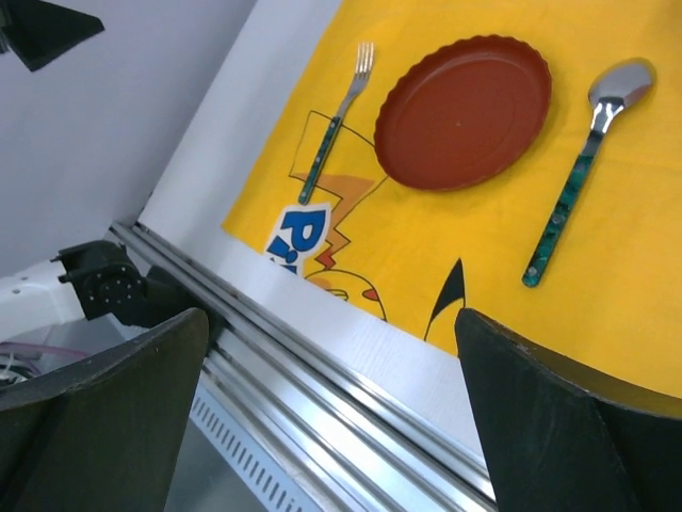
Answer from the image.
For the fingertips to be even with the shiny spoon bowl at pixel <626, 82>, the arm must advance 24.5 centimetres.
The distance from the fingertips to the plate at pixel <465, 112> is 34.0 centimetres.
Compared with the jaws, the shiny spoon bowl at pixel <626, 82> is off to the right.
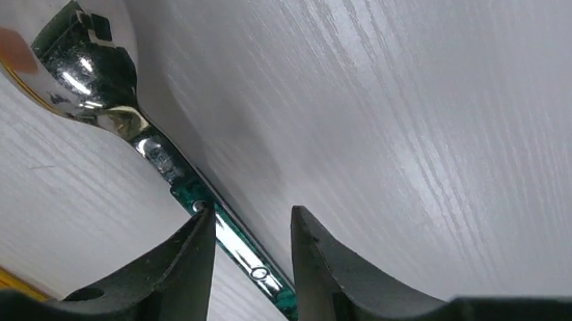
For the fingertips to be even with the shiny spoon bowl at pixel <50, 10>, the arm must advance 1.1 centimetres.
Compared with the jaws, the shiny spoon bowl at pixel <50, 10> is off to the left.
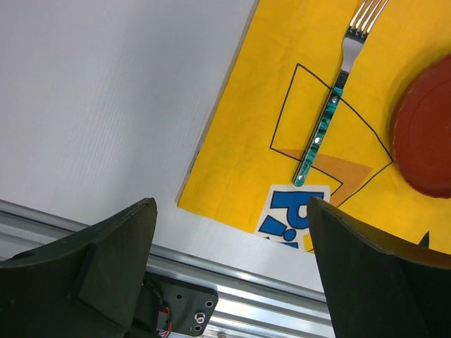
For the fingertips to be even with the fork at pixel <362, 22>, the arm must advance 21.3 centimetres.
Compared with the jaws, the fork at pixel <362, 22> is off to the right.
